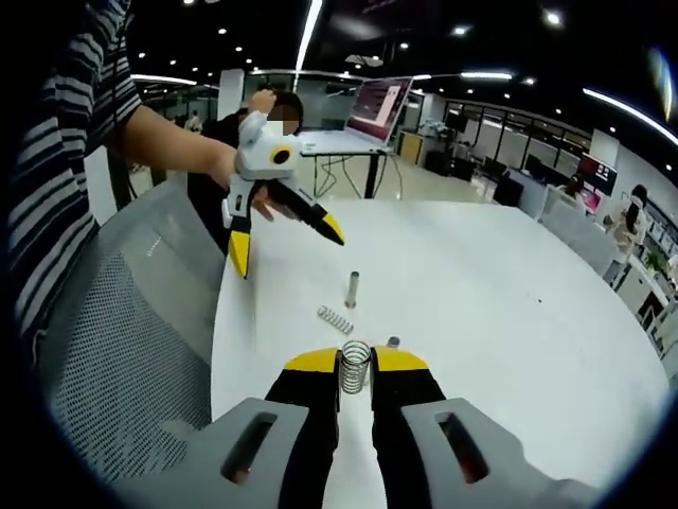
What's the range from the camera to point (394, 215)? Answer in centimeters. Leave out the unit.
59.8
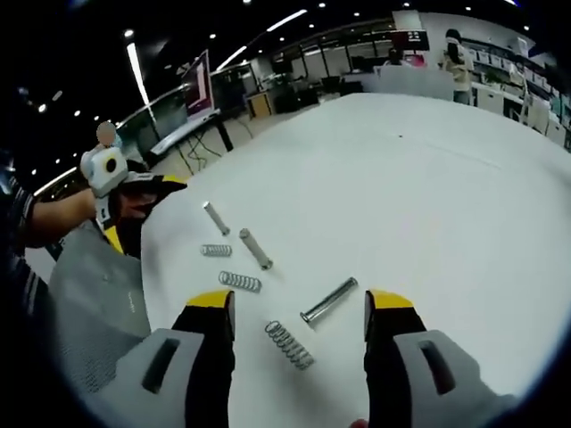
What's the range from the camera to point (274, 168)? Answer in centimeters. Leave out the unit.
40.7
